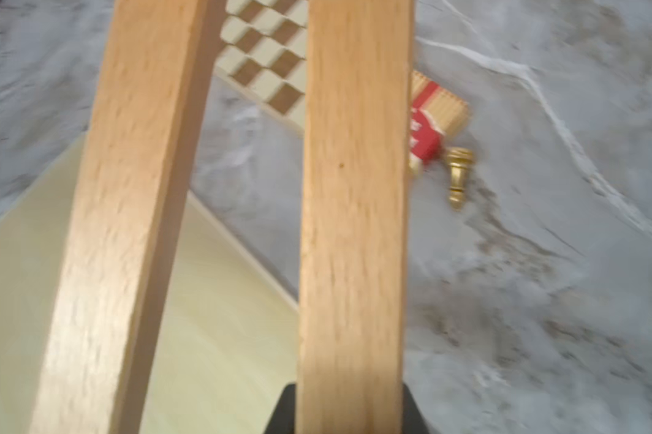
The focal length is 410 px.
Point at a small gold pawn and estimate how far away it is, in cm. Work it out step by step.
Pixel: (458, 157)
Opposite edges: (457, 148), (464, 202)
Size in pixels = √((464 - 457)² + (202 - 148)²) = 54 px
Physical size ≈ 3.7 cm
Depth = focal length × physical size / size in pixels = 410 × 3.7 / 54 = 28.1 cm
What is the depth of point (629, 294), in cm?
25.8
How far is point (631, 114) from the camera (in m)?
0.306
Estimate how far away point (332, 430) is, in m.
0.067
